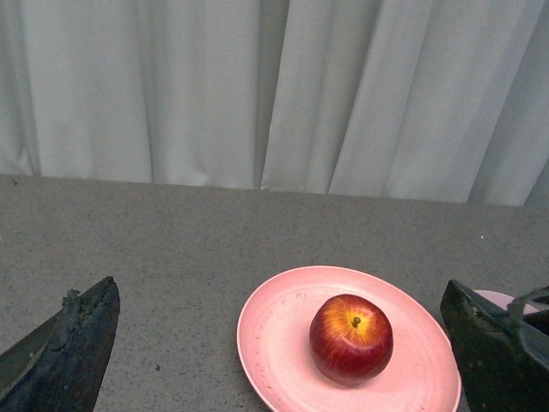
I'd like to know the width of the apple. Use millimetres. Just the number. 76
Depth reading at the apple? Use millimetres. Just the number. 351
